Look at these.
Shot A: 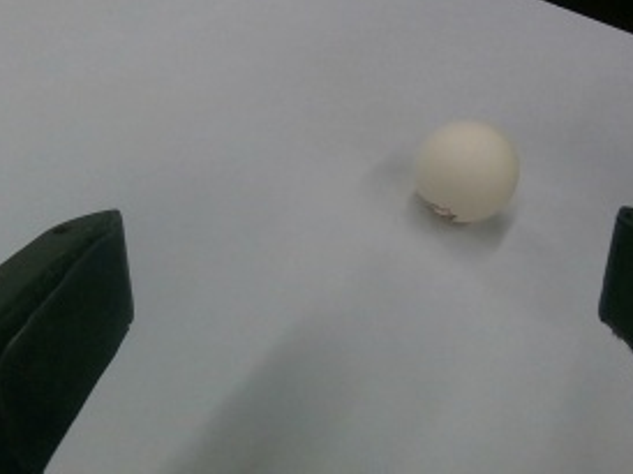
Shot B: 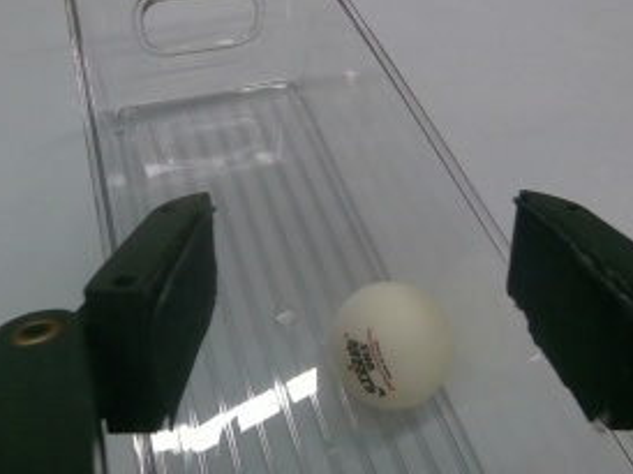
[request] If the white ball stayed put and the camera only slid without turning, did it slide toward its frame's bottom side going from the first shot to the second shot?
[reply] No.
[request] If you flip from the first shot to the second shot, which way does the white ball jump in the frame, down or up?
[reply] Down.
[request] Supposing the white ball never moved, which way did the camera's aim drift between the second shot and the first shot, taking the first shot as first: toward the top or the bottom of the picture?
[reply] The top.
